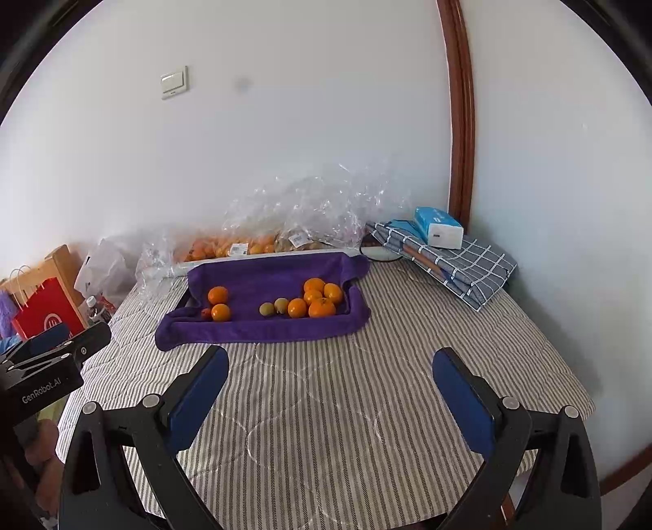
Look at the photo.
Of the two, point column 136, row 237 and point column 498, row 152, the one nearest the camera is point column 498, row 152.
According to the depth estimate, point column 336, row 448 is 23 cm from the camera.
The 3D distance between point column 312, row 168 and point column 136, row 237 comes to 61 cm.
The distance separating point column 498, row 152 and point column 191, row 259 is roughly 84 cm.
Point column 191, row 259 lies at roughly 58 cm from the camera.
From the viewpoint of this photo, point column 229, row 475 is 20 cm away.
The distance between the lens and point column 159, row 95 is 44 cm.
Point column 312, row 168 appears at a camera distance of 62 cm.
